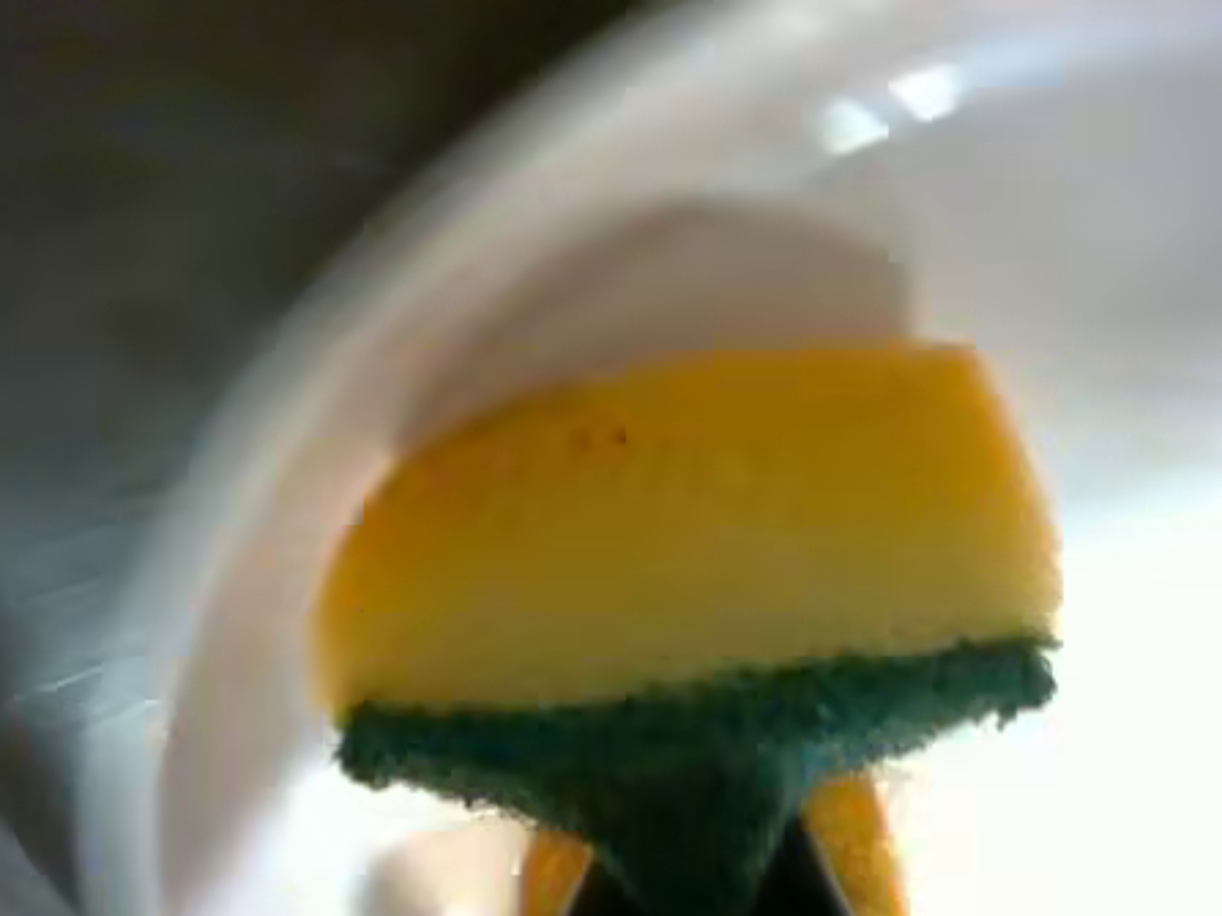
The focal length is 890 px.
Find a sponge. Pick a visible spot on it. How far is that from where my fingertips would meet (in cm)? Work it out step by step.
Where the fingertips would meet: pixel (706, 809), depth: about 9.5 cm
Sponge: pixel (693, 583), depth: about 6.9 cm
Forward = object depth - fingertip depth = 6.9 - 9.5 = -2.6 cm
Right of the fingertips: about -0.1 cm
Down from the fingertips: about -2.7 cm
Distance = sqrt(forward^2 + right^2 + down^2) = sqrt((-2.6)^2 + (-0.1)^2 + (-2.7)^2) = 3.7 cm
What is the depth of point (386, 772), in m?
0.073
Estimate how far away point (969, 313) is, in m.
0.075
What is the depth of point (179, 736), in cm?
9.0
